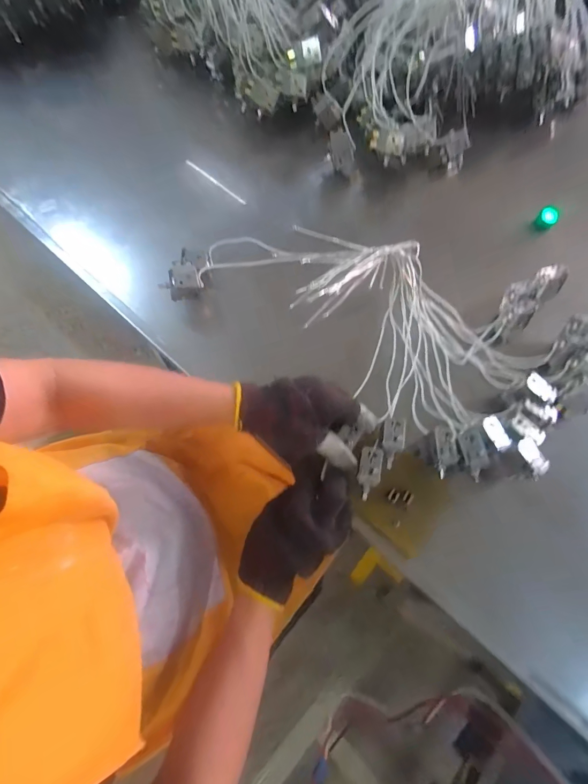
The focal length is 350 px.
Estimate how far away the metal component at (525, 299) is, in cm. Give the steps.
Opposite edges: (564, 266), (493, 342)
Actual size ≈ 15.2 cm
Size in pixels = √((564 − 493)² + (342 − 266)²) = 104 px
Distance = focal length × actual size / size in pixels = 350 × 15.2 / 104 = 51.2 cm
